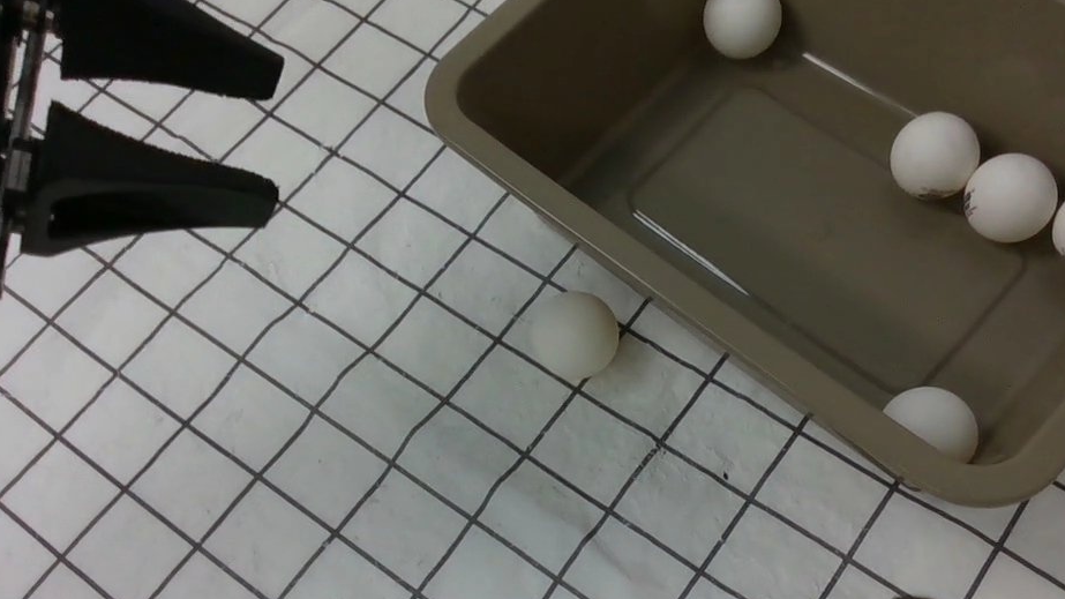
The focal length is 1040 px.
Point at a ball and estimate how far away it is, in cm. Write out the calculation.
Pixel: (1010, 186)
Edge pixels: (1011, 154), (1011, 242)
Size in pixels = 242 - 154 = 88 px
True size ≈ 4.0 cm
Depth = focal length * true size / size in pixels = 1040 * 4.0 / 88 = 47.3 cm
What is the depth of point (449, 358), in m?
0.49
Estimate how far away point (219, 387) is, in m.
0.50
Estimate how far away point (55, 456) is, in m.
0.49
